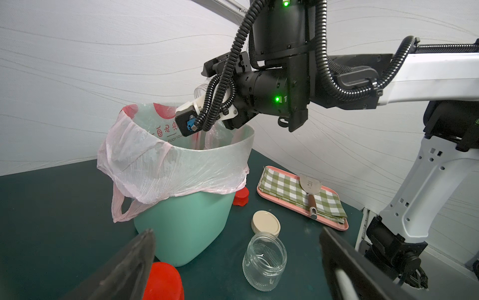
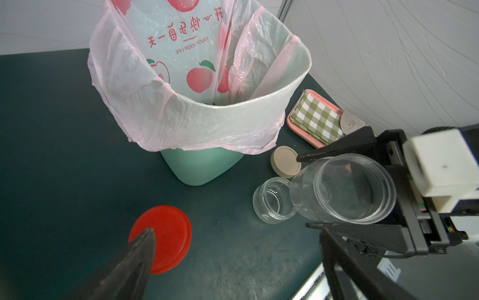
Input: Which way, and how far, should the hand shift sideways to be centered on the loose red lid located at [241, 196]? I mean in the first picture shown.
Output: 1.4 centimeters to the right
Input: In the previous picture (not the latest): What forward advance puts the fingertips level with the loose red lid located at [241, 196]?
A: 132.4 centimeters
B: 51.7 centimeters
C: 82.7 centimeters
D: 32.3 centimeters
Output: D
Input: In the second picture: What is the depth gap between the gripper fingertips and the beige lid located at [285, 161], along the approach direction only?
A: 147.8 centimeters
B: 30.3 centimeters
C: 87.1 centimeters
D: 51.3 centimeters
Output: B
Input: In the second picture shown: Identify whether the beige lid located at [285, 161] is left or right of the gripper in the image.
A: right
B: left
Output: A
